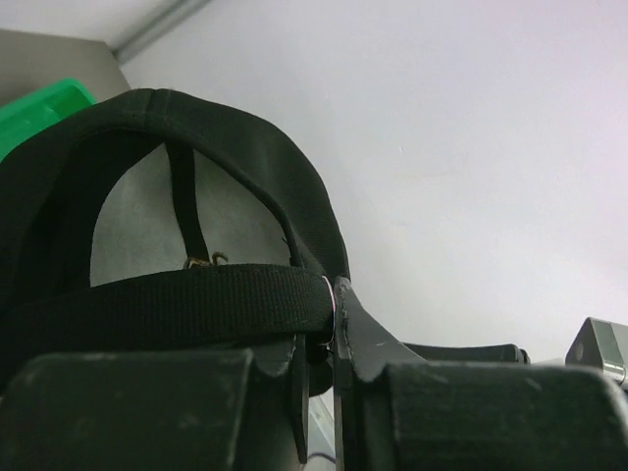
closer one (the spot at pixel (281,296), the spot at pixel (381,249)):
the spot at pixel (281,296)
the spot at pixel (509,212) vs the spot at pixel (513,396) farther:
the spot at pixel (509,212)
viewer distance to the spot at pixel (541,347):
734mm
